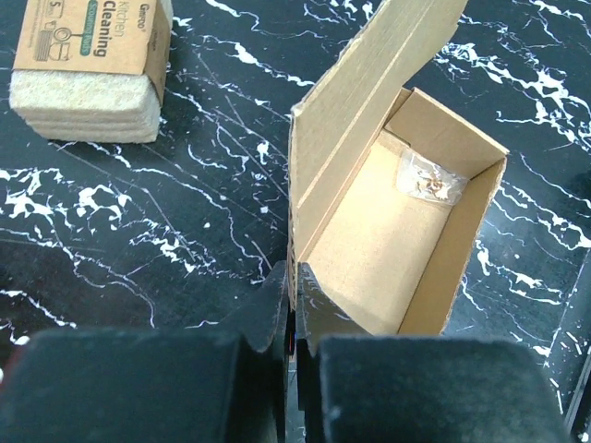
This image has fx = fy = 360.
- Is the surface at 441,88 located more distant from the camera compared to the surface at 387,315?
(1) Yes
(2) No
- 1
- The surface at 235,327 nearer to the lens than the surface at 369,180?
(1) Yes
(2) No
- 1
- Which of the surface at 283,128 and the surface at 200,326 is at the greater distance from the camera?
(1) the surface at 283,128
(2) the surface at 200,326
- 1
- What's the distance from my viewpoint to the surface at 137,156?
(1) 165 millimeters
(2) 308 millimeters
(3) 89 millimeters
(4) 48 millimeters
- 2
